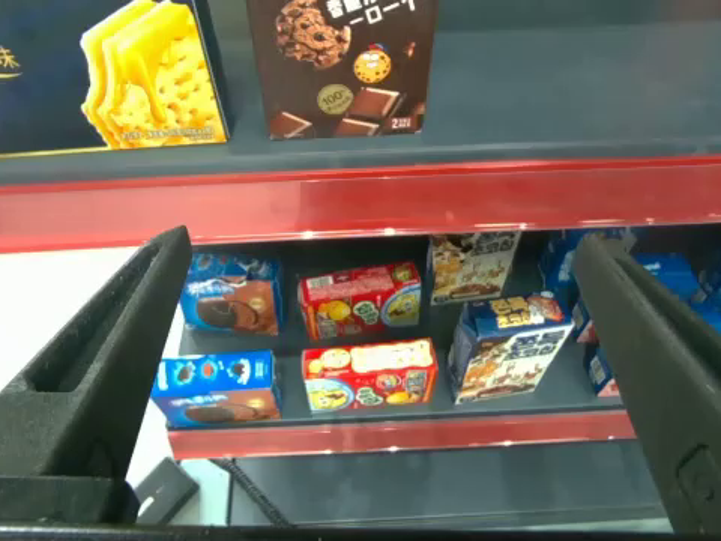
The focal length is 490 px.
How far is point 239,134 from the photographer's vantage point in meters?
0.261

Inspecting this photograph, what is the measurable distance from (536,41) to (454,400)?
0.398m

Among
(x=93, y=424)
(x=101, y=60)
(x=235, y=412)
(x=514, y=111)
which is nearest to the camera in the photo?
(x=93, y=424)

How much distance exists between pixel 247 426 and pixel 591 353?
42.9 centimetres

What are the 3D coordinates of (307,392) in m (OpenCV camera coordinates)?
(-0.064, 0.146, 0.583)

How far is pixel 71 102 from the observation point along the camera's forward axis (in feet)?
0.764

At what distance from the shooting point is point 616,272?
0.365ft

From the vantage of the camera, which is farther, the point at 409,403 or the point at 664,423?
the point at 409,403

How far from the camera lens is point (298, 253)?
625mm

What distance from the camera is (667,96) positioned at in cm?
30.6

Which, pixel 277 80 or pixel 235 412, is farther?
pixel 235 412

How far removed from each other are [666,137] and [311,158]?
0.197 metres

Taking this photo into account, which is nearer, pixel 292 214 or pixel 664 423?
pixel 664 423

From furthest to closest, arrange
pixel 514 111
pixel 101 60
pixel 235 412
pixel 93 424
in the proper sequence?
pixel 235 412 → pixel 514 111 → pixel 101 60 → pixel 93 424

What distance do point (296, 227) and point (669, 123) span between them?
0.724 ft

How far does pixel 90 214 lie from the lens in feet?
0.839

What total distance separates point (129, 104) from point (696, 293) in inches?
22.71

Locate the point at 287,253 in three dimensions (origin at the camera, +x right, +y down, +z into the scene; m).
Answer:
(-0.093, -0.022, 0.624)

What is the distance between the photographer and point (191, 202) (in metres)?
0.260

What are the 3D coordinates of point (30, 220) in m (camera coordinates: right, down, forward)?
(-0.176, -0.027, 0.255)

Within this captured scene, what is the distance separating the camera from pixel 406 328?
0.615 metres

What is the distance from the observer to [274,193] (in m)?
0.261

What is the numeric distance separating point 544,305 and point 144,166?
0.406m
